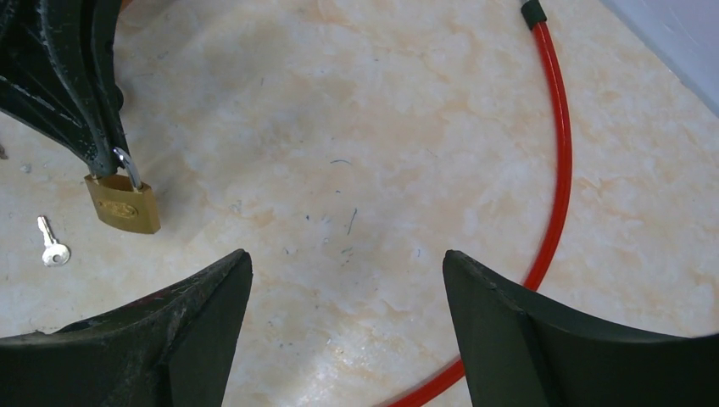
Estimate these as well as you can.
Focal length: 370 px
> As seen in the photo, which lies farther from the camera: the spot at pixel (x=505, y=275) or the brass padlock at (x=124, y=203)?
The spot at pixel (x=505, y=275).
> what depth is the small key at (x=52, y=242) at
About 29.3 centimeters.
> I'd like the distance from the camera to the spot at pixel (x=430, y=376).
31.5 centimeters from the camera.
